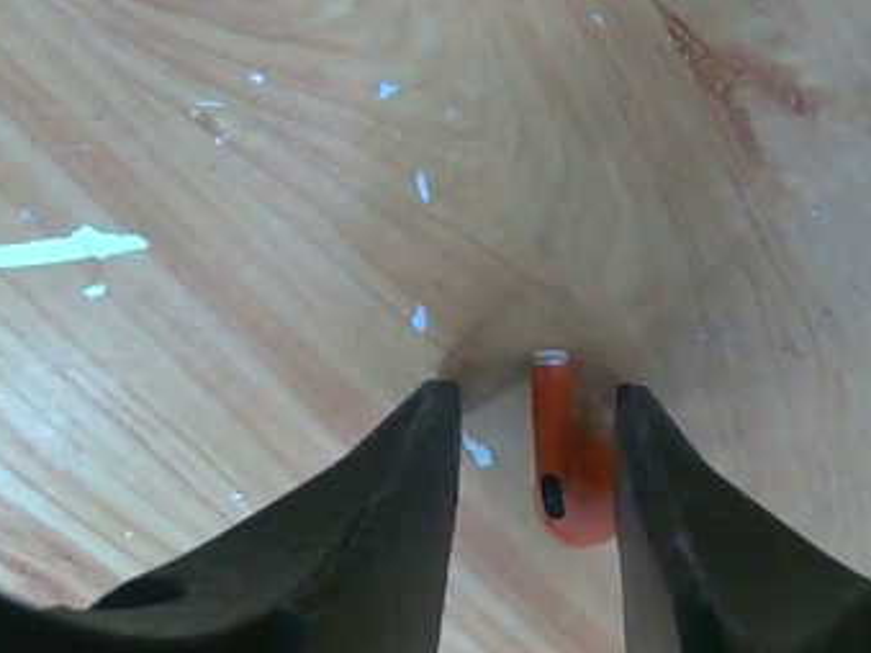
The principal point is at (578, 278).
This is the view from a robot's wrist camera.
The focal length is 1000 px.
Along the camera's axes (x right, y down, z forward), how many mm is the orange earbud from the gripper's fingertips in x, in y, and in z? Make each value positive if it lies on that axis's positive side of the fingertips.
(6, 9, 6)
